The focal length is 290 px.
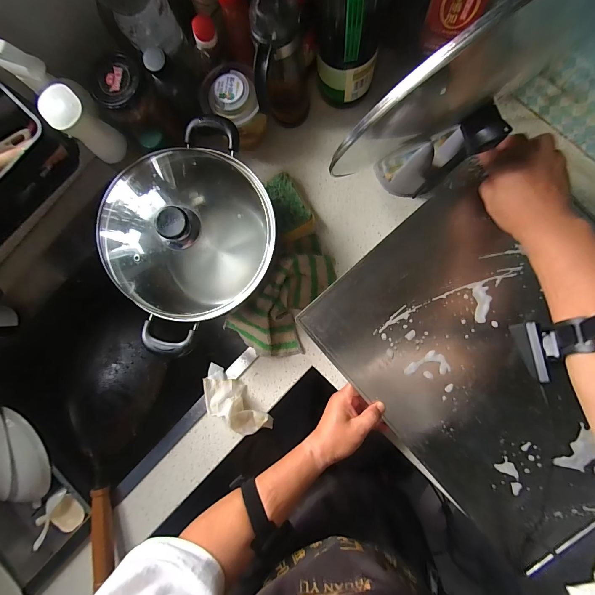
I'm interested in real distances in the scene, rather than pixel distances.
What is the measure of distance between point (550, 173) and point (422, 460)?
0.427m

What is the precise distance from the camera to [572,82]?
454 mm

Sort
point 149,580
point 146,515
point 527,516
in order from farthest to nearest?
point 146,515 → point 527,516 → point 149,580

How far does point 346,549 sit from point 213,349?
0.496m

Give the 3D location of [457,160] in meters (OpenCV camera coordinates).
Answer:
(0.221, -0.189, 0.408)

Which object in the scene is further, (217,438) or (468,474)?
(217,438)

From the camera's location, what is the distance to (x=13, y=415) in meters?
0.574

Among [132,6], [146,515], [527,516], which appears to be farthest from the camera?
[146,515]

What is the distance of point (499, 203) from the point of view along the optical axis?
38.7 cm

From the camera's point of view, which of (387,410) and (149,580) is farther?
(387,410)

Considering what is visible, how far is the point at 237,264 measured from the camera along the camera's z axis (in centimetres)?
50.0

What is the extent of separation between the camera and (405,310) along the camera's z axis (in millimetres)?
452

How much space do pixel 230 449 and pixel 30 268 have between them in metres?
0.521

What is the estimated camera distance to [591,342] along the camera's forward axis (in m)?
0.285

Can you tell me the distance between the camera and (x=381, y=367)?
45.3 cm

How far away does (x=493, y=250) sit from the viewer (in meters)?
0.454

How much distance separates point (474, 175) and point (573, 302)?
0.241m

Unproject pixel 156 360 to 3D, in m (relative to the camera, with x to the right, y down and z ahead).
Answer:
(-0.245, 0.109, 0.511)

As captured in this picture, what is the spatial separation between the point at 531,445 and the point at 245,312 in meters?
0.484

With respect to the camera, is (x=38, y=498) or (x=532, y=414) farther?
(x=38, y=498)

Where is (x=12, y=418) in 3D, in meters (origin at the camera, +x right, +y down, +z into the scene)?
(-0.552, 0.235, 0.569)

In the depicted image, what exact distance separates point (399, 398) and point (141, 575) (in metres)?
0.377

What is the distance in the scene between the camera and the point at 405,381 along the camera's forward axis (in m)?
0.453
